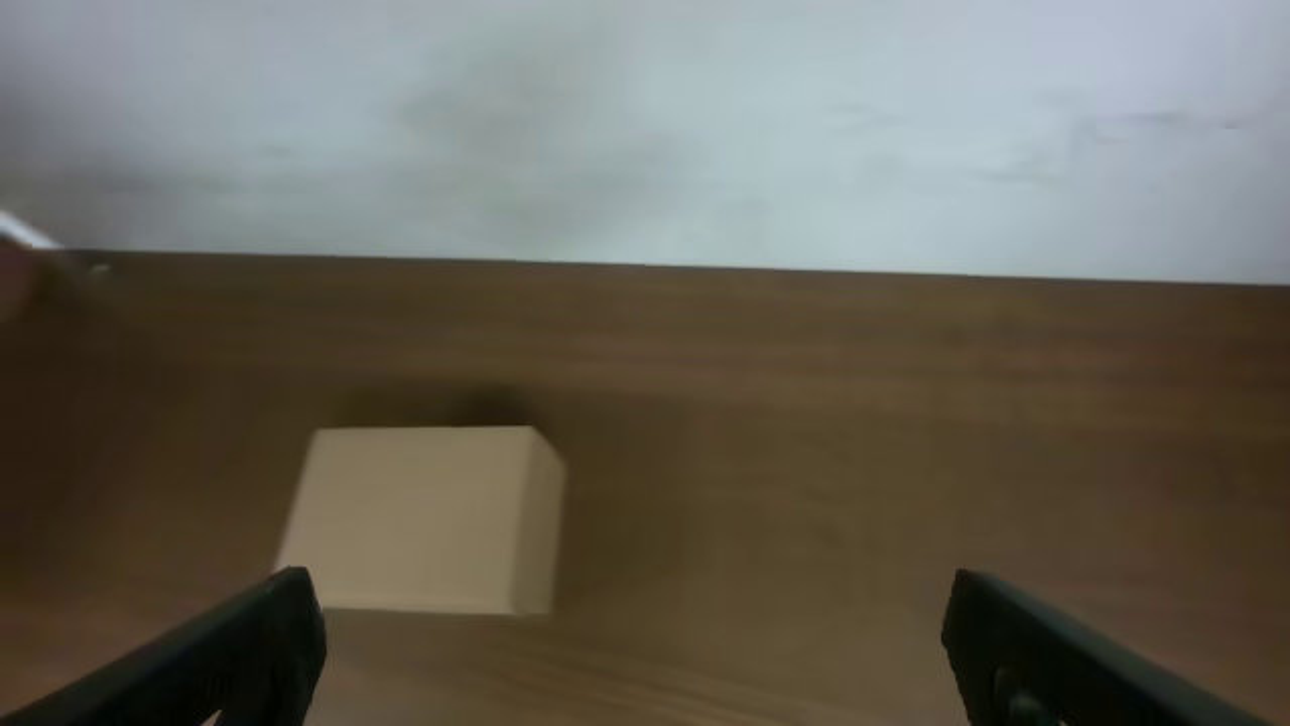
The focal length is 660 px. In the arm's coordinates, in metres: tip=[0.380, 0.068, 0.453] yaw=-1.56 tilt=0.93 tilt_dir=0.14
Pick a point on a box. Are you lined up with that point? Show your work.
Box: pixel (424, 525)
Going straight down, the gripper lands at: (742, 691)
Error right in the image ≈ -0.231 m
Error up in the image ≈ 0.109 m
Image right, in the arm's axes = (cos(yaw), sin(yaw)) = (cos(-1.56), sin(-1.56)) = (0.011, -1.000)
Image up, in the arm's axes = (-sin(yaw), cos(yaw)) = (1.000, 0.011)
Move = error right × image right + error up × image up = -0.231 × (0.011, -1.000) + 0.109 × (1.000, 0.011) = (0.106, 0.232) m
Target = tip + move = (0.380, 0.068) + (0.106, 0.232) = (0.486, 0.300) m
Distance to move = √(0.106² + 0.232²) = 0.255 m
Lined up (within 0.02 m)? 0.255 ≥ 0.02, so no
